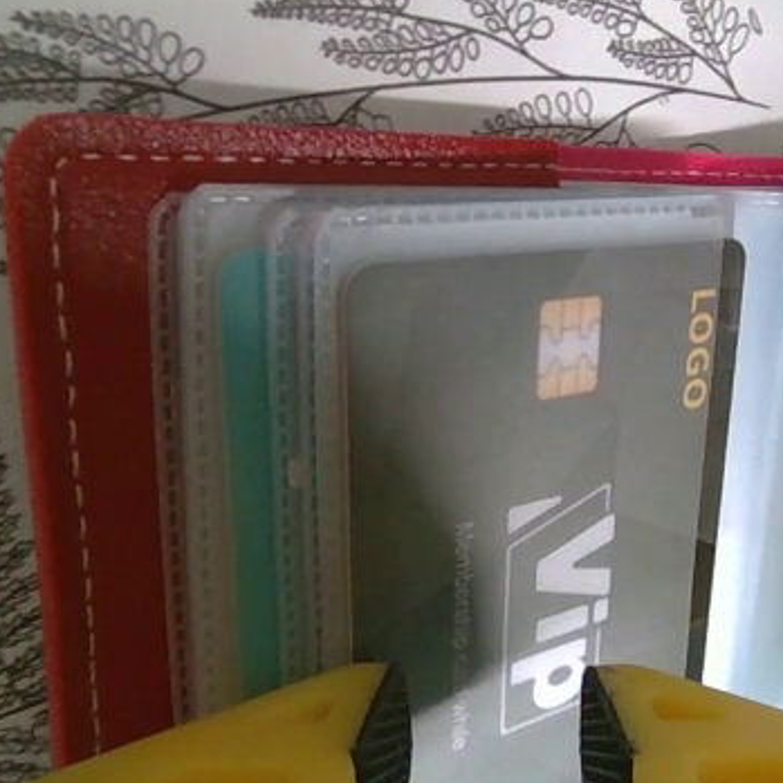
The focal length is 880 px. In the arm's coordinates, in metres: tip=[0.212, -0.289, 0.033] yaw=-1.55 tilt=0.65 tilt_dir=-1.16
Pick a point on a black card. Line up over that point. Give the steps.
Black card: at (535, 438)
Spot straight below the gripper: (463, 675)
Gap right in the image ≈ 0.009 m
Gap up in the image ≈ 0.027 m
Image right, in the arm's axes = (cos(yaw), sin(yaw)) = (cos(-1.55), sin(-1.55)) = (0.021, -1.000)
Image up, in the arm's axes = (-sin(yaw), cos(yaw)) = (1.000, 0.021)
Move = gap right × image right + gap up × image up = 0.009 × (0.021, -1.000) + 0.027 × (1.000, 0.021) = (0.027, -0.008) m
Target = tip + move = (0.212, -0.289) + (0.027, -0.008) = (0.239, -0.297) m
Distance to move = √(0.027² + (-0.008)²) = 0.028 m
Lined up already (within 0.02 m)? 0.028 ≥ 0.02, so no
